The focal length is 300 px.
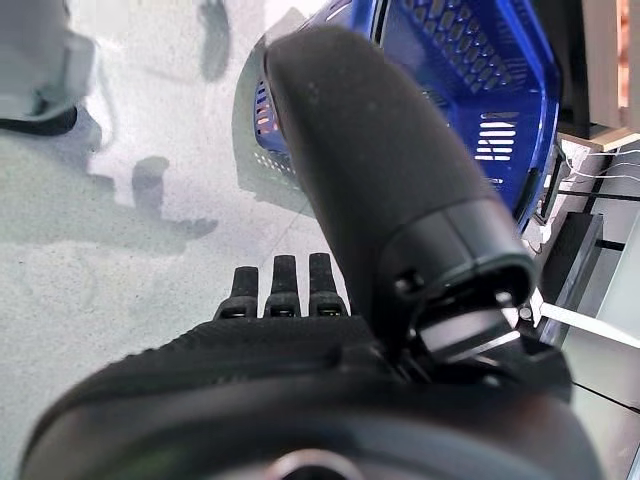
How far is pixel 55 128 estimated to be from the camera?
1.268ft

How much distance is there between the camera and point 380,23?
251mm

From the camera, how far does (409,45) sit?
18.92 inches

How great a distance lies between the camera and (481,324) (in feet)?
0.194

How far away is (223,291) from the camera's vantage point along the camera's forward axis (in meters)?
0.573

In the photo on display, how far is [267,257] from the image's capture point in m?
0.615

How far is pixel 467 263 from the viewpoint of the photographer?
0.050 metres

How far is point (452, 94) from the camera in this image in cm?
58.8

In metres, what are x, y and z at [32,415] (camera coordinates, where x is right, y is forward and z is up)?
(-0.414, 0.426, -0.267)

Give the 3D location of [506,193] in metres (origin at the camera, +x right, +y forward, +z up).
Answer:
(0.347, 0.556, 0.072)
